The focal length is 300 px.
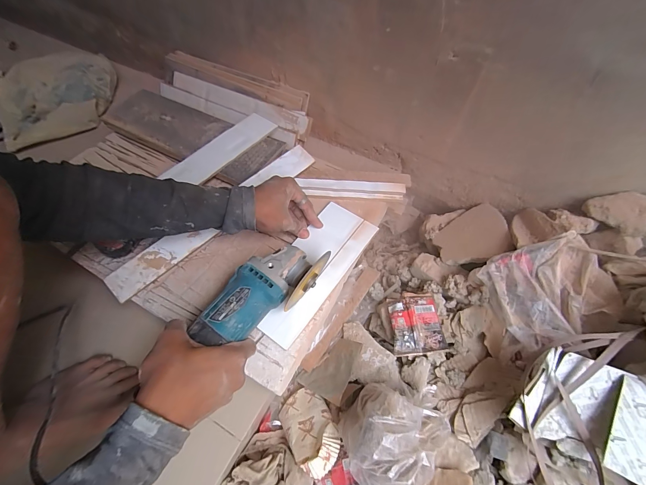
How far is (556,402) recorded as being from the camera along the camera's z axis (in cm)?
38.1

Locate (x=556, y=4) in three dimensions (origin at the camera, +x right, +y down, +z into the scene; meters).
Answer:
(0.271, -0.276, 0.344)

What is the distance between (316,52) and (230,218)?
1.219ft

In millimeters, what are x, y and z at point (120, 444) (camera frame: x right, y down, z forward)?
(-160, 160, 235)

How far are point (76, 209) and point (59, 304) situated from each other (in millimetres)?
264

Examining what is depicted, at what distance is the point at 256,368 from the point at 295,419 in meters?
0.147

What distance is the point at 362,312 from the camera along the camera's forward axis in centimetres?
61.5

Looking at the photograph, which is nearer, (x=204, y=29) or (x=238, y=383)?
(x=238, y=383)

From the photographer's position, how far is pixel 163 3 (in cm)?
60.6

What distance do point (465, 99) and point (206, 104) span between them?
0.535 metres

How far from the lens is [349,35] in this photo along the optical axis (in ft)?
1.633

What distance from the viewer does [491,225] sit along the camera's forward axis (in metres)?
0.574

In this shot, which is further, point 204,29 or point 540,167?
point 204,29

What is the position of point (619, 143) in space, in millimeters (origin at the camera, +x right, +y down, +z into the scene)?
(426, -142, 425)

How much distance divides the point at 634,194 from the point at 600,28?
26.9 centimetres

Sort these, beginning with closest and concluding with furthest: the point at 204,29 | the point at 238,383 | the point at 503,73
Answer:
1. the point at 238,383
2. the point at 503,73
3. the point at 204,29

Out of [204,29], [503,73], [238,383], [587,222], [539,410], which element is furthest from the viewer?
[204,29]

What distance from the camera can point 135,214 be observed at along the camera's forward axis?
0.370 m

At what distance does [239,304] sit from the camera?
1.151 feet

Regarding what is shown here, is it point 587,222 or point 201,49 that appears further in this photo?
point 201,49

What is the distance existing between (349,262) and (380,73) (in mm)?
341

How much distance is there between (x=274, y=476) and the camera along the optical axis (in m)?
0.431

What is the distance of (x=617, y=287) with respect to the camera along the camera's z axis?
0.448 meters
